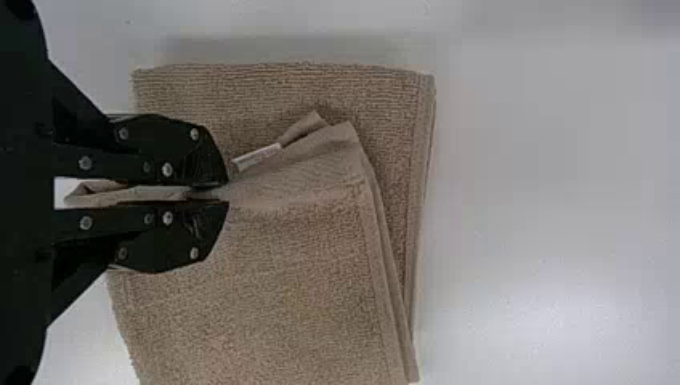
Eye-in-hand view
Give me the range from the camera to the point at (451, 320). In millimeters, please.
262 millimeters
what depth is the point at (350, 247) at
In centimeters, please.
21.6 centimeters
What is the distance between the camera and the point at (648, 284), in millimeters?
262 millimeters
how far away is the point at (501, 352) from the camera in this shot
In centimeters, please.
27.1 centimeters
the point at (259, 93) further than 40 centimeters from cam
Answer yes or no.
no
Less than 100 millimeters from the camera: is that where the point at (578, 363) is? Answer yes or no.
no
